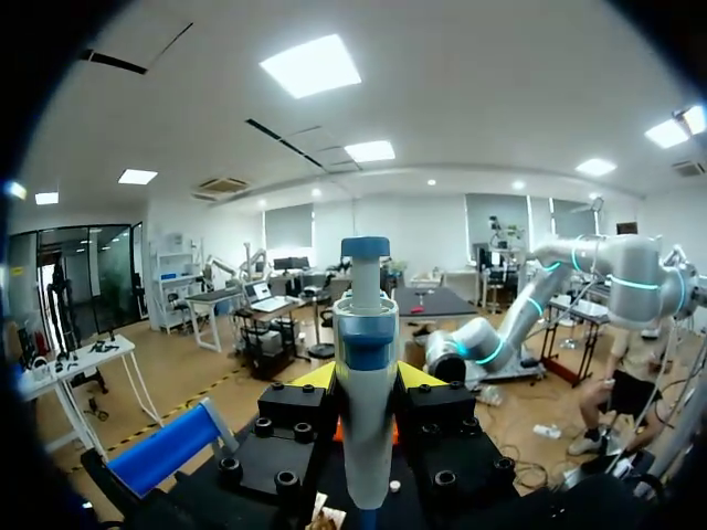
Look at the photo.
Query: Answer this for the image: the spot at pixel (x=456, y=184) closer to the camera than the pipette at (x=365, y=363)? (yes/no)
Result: No
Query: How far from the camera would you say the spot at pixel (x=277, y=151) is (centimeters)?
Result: Looks like 260.6 centimeters.
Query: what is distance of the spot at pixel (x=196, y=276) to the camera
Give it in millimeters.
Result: About 3914 millimeters from the camera.
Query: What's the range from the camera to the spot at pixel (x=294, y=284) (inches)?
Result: 210.8 inches.
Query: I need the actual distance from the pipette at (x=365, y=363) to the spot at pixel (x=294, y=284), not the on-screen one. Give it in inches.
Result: Approximately 217.6 inches.
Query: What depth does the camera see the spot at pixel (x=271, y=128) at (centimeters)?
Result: Maybe 198.2 centimeters.
